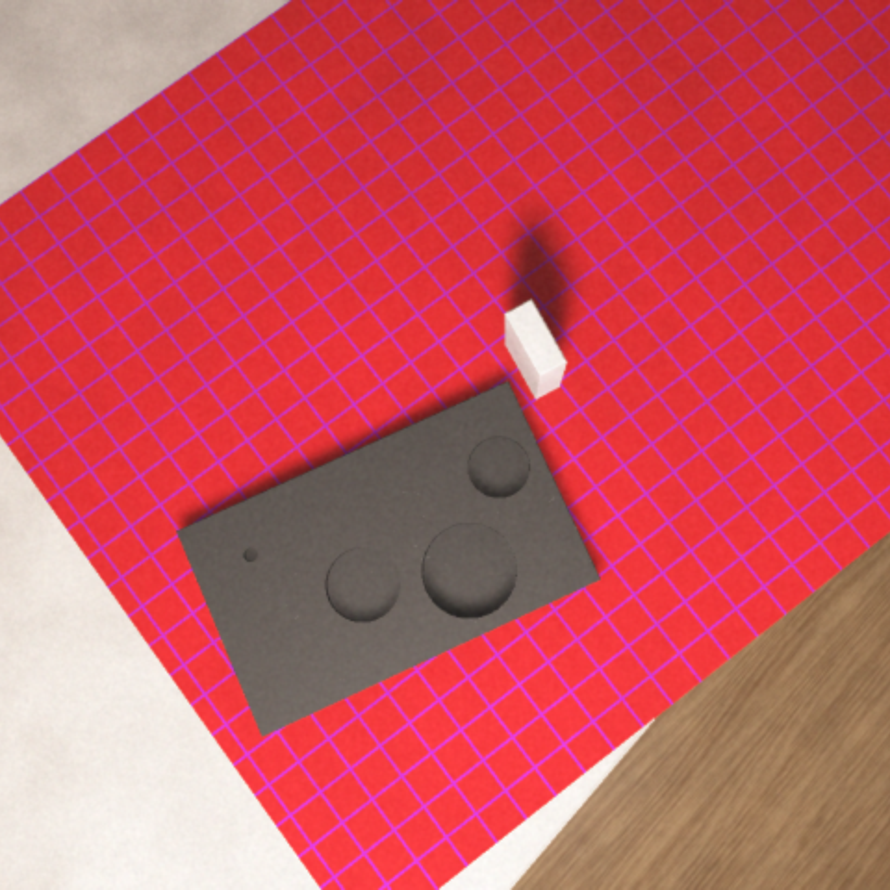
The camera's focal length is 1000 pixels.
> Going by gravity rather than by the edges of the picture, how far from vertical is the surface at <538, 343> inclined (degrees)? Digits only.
89
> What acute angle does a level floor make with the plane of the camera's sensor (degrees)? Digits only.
8
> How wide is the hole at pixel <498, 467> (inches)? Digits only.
1
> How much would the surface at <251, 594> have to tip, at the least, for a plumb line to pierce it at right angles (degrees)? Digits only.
0
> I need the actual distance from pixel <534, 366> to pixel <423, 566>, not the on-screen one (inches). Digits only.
4
